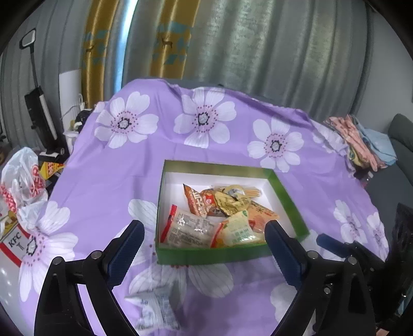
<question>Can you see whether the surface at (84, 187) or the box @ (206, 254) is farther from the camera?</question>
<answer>surface at (84, 187)</answer>
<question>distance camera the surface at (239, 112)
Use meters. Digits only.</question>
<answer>0.533</answer>
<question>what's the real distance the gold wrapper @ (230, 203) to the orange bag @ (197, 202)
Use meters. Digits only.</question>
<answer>0.059</answer>
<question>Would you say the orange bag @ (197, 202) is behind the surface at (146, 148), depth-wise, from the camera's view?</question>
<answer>Nope.</answer>
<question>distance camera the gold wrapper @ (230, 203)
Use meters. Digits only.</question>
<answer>0.286</answer>
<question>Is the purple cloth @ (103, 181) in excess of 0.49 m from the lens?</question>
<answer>Nope.</answer>
